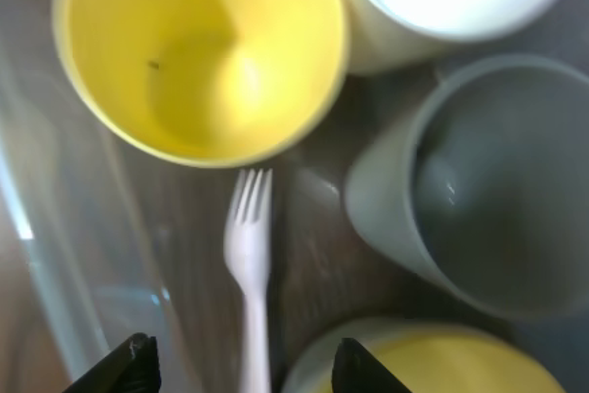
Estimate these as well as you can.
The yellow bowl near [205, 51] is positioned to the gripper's left.
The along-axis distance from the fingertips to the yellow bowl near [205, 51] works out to 139 millimeters.
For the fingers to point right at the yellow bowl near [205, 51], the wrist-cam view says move up.
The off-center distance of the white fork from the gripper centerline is 3 millimeters to the right.
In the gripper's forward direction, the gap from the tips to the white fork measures 118 millimeters.
